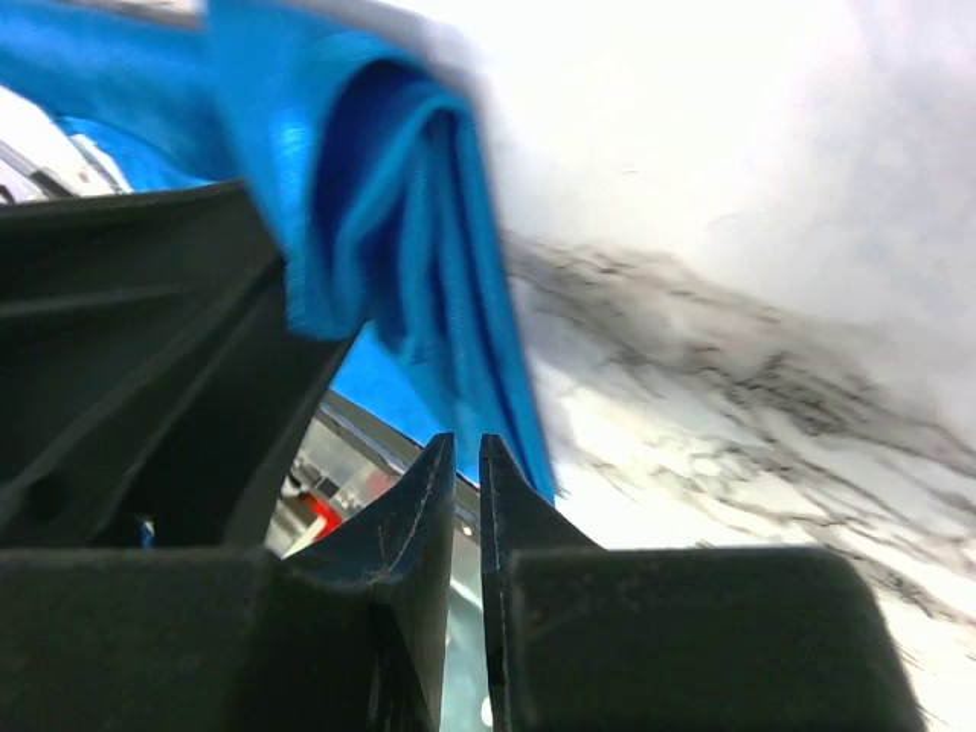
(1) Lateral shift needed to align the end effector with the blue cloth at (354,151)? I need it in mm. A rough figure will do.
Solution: left: 16
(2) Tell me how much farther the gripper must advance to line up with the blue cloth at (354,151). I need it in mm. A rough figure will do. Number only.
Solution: 8
